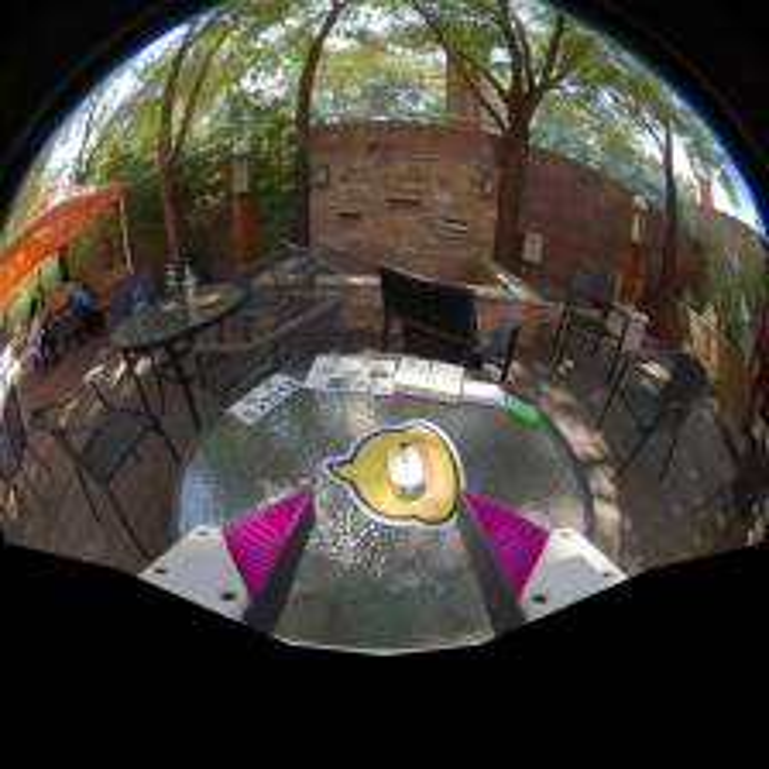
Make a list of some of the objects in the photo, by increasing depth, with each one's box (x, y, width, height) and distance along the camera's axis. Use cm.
round glass patio table: [175, 388, 419, 264]; 33.8 cm
white computer mouse: [388, 443, 34, 51]; 49.7 cm
green plastic object: [505, 395, 37, 31]; 63.9 cm
open book: [395, 357, 68, 45]; 69.4 cm
black metal chair: [192, 292, 151, 113]; 92.5 cm
round glass patio table: [110, 285, 137, 144]; 106.4 cm
black metal chair: [378, 264, 144, 120]; 116.7 cm
black metal chair: [553, 268, 75, 113]; 224.0 cm
black metal chair: [233, 247, 86, 93]; 227.4 cm

